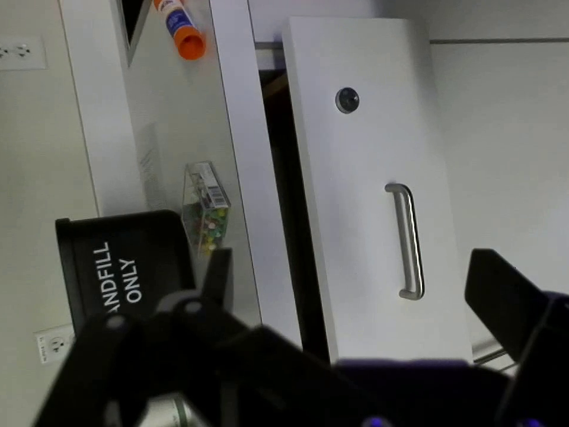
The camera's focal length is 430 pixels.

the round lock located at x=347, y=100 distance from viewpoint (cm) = 41.2
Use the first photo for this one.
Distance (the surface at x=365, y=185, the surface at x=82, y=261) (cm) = 36.4
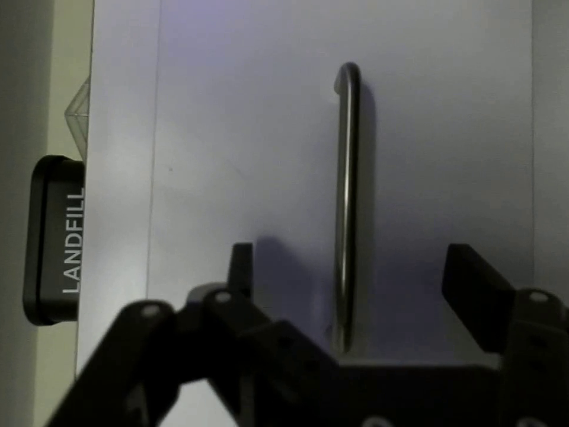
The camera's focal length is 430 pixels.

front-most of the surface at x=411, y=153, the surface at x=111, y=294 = surface at x=411, y=153
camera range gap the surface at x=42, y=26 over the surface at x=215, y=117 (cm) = 67.6
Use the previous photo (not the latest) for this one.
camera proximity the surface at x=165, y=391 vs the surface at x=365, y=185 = surface at x=165, y=391
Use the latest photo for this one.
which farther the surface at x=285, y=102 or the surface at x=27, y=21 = surface at x=27, y=21
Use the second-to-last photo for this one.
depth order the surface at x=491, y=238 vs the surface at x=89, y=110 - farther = surface at x=89, y=110
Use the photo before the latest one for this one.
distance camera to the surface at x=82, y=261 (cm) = 54.0
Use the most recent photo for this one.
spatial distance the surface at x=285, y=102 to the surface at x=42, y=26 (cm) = 89.6
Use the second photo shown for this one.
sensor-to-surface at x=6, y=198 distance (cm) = 83.7
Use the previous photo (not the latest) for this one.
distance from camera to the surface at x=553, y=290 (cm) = 66.4
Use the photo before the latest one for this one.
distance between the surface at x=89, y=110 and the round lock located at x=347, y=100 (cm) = 69.0
